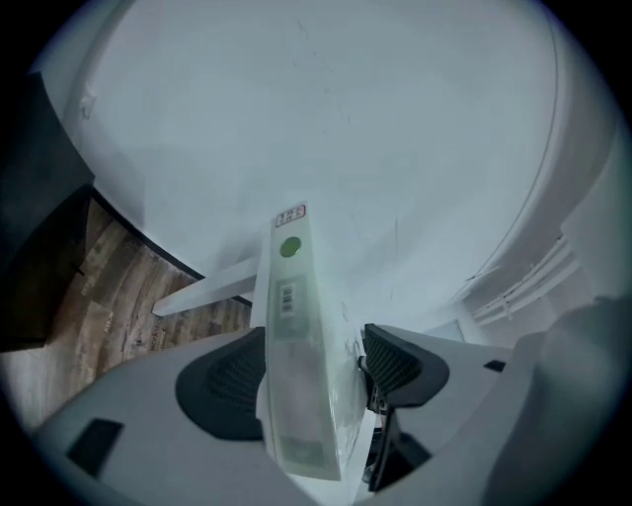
depth of point (371, 293) = 101.4 centimeters
line length point (323, 151) to point (392, 175) = 22.0 centimeters
point (449, 211) depth value = 50.3 centimeters
depth reading for point (392, 175) = 39.0 centimeters
farther one between point (323, 151) and point (291, 181) = point (291, 181)
point (272, 144) depth (from camera) = 30.7 centimeters
viewer distance to point (356, 258) = 68.5 centimeters
true distance point (371, 293) to point (449, 211) = 71.4 centimeters
